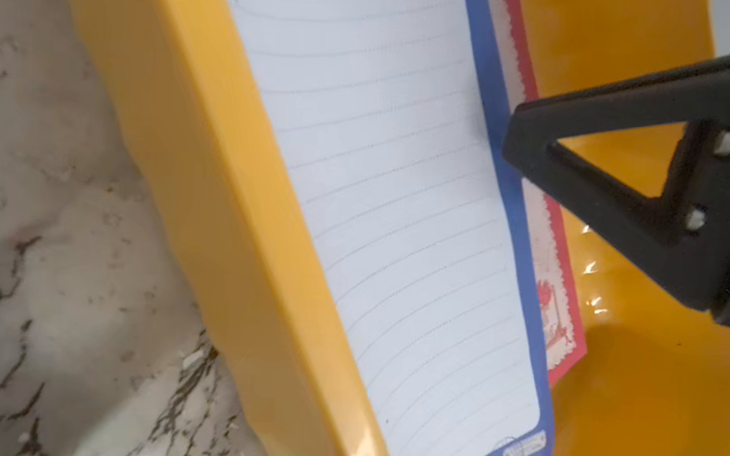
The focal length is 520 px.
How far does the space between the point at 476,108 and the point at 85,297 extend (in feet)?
0.444

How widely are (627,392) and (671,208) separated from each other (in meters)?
0.148

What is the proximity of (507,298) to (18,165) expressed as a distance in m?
0.154

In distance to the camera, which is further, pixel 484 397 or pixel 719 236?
pixel 484 397

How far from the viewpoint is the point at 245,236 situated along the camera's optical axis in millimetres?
70

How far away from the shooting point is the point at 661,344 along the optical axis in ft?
0.889

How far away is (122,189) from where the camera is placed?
0.124m

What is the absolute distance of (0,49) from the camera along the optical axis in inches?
4.31

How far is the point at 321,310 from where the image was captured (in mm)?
74

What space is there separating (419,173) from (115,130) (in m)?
0.086

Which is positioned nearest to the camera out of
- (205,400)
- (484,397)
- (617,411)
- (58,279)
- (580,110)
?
(58,279)

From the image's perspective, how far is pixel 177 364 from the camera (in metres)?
0.130

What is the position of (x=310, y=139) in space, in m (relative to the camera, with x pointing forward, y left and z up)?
(0.139, 0.015, 0.021)

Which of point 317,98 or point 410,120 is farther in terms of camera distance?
point 410,120

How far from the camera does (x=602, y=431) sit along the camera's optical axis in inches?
9.85

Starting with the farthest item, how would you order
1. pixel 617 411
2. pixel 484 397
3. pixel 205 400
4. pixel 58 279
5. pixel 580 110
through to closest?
pixel 617 411, pixel 484 397, pixel 580 110, pixel 205 400, pixel 58 279

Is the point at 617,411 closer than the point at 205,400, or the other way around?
the point at 205,400

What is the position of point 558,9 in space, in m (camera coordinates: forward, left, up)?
(0.245, -0.087, 0.091)

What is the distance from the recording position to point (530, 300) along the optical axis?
20.0 centimetres

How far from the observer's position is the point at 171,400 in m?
0.128

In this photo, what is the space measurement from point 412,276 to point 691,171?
0.269 ft

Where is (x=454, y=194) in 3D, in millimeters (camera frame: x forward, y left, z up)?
(175, -30, 9)

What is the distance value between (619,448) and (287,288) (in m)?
0.233
